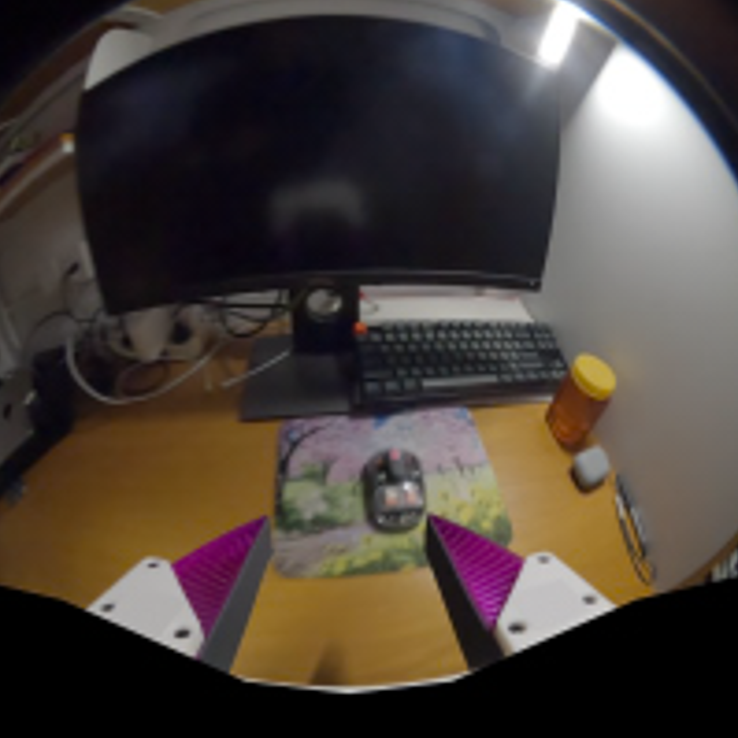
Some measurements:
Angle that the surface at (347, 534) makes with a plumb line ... 90°
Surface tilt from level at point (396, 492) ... 13°
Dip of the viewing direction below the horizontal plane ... 40°
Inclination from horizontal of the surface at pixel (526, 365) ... 15°
